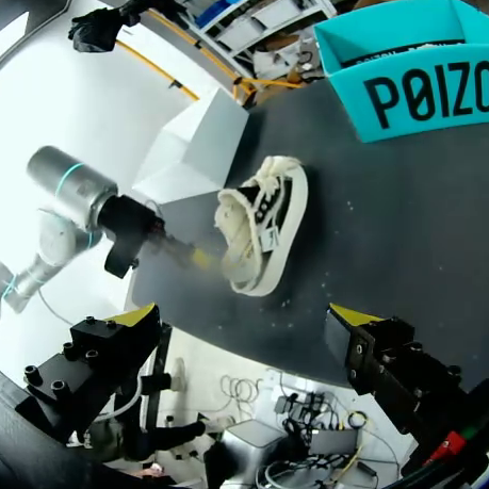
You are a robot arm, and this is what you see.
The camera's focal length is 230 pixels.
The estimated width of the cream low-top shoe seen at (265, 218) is 14.2 centimetres.
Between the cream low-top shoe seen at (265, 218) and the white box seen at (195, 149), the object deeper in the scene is the white box.
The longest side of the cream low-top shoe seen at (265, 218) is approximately 23.9 centimetres.
